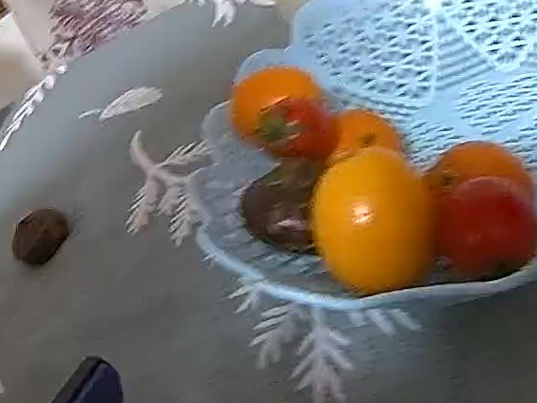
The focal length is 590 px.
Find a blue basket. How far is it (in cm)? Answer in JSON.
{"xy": [536, 75], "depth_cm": 25.6}
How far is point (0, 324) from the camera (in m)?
0.29
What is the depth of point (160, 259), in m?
0.28
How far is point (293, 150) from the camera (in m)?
0.21
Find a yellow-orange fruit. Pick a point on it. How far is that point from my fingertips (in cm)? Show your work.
Where the fingertips would meet: at (343, 358), depth ≈ 12.9 cm
Yellow-orange fruit: at (372, 222), depth ≈ 16.3 cm
Ahead = object depth − fingertip depth = 16.3 − 12.9 = 3.4 cm
Right of the fingertips ≈ 0.8 cm
Down from the fingertips ≈ -2.9 cm
Total distance = √(ahead² + right² + down²) = √(3.4² + 0.8² + (-2.9)²) = 4.5 cm
